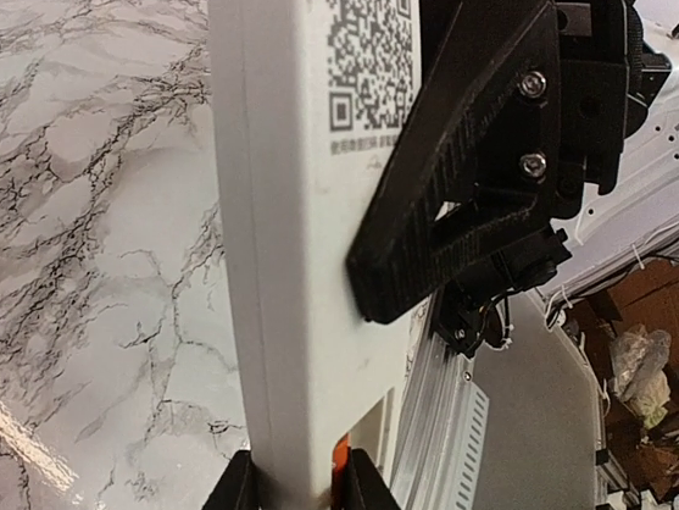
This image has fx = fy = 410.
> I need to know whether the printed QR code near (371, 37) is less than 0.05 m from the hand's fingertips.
No.
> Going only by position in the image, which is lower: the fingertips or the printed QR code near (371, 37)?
The fingertips.
